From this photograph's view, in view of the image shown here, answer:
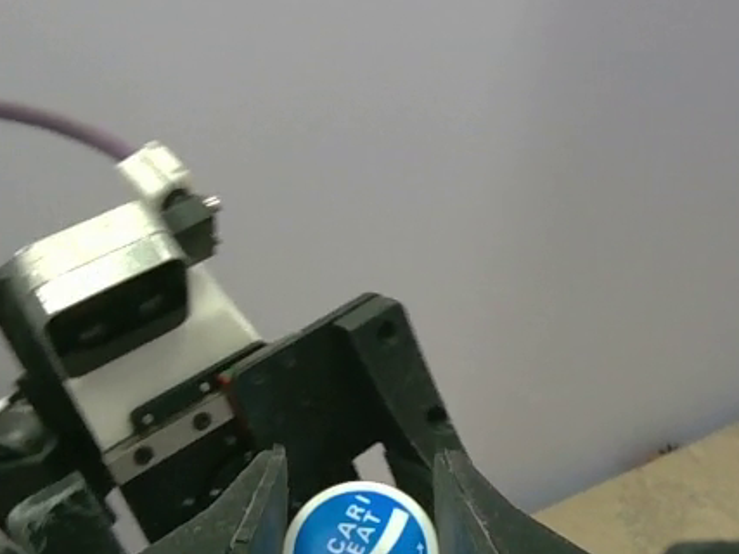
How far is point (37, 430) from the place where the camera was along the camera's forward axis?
33.2 centimetres

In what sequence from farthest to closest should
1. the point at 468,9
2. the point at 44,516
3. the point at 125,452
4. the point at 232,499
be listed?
the point at 468,9
the point at 125,452
the point at 44,516
the point at 232,499

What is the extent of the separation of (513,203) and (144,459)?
0.593m

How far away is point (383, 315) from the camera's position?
0.794 feet

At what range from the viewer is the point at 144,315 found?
8.56 inches

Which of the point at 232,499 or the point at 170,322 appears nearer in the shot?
the point at 232,499

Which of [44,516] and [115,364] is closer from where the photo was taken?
[44,516]

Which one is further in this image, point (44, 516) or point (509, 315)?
point (509, 315)

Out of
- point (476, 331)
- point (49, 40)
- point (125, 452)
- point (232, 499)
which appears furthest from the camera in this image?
point (476, 331)

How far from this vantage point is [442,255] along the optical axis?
0.766 m

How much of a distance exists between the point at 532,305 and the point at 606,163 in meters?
0.167

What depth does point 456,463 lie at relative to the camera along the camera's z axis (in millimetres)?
124

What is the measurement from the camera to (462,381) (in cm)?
82.1

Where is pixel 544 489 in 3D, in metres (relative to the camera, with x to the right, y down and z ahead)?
(0.209, 0.254, 0.895)

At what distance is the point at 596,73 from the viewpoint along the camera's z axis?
2.414 feet

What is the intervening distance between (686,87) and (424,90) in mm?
278

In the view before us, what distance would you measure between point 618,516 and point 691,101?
1.485 feet

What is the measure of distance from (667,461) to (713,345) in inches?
5.81

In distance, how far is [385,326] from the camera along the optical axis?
0.246 metres

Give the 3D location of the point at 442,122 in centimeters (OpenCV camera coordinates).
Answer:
(6.9, -14.8, 71.8)

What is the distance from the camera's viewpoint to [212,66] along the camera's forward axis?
0.657 metres

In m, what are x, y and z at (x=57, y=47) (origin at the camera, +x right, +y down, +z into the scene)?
(-0.259, -0.191, 0.625)

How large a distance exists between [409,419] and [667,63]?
0.638m
